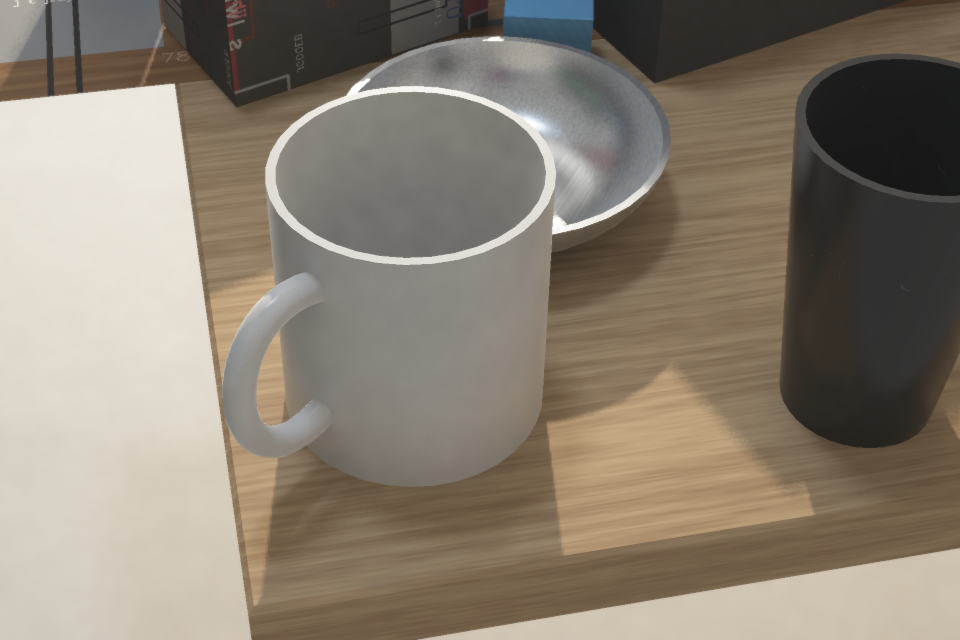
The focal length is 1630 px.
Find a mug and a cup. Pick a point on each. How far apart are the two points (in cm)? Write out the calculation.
Mug: at (396, 326), depth ≈ 47.3 cm
Cup: at (873, 248), depth ≈ 47.1 cm
Offset across the image ≈ 14.0 cm
Depth offset = 47.3 − 47.1 = 0.2 cm
Straight-line distance = √(offset across the image² + depth offset²) = √(14.0² + 0.2²) = 14.0 cm
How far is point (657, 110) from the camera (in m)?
0.620
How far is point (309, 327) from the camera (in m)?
0.490
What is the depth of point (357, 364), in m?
0.487
